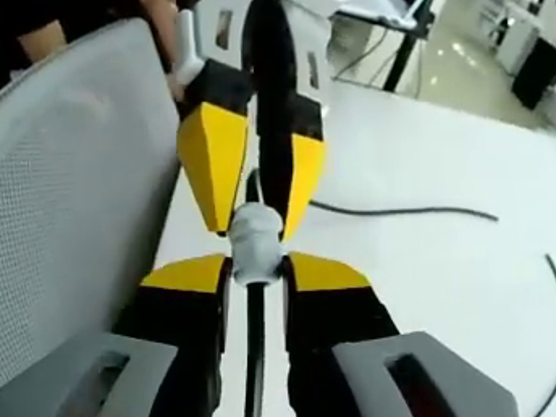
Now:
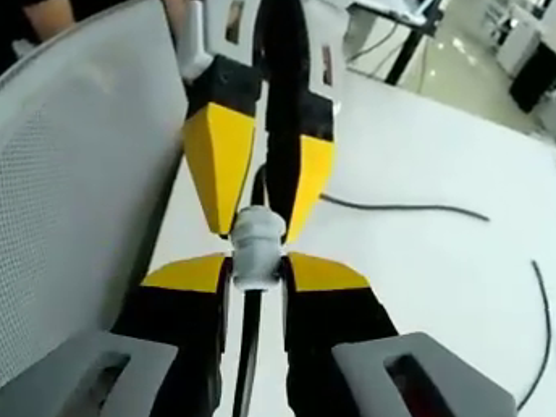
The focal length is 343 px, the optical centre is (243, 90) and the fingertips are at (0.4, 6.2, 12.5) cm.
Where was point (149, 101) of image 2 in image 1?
[143, 119]
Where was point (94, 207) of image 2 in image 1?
[92, 221]
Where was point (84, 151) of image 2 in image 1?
[80, 167]
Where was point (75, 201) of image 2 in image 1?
[72, 214]
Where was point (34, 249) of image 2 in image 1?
[33, 260]
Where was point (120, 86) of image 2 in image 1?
[112, 104]
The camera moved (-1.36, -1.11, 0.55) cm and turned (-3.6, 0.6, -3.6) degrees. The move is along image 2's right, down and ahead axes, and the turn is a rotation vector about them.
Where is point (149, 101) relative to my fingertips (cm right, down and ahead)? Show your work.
In image 1: (143, 119)
Lens distortion: too large to triangulate
Depth by eye ≈ 35.2 cm
Right of the camera ≈ -9.9 cm
Down from the camera ≈ 1.1 cm
Offset = (right, down, depth) − fingertips = (-9.9, 1.1, 35.2) − (0.4, 6.2, 12.5) = (-10.3, -5.1, 22.7) cm
Between the fingers? no
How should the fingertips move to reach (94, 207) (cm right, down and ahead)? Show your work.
In image 1: (92, 221)
Lens distortion: too large to triangulate
Depth by eye ≈ 26.5 cm
Right of the camera ≈ -13.0 cm
Down from the camera ≈ 10.2 cm
Offset = (right, down, depth) − fingertips = (-13.0, 10.2, 26.5) − (0.4, 6.2, 12.5) = (-13.4, 4.0, 14.0) cm
Between the fingers? no
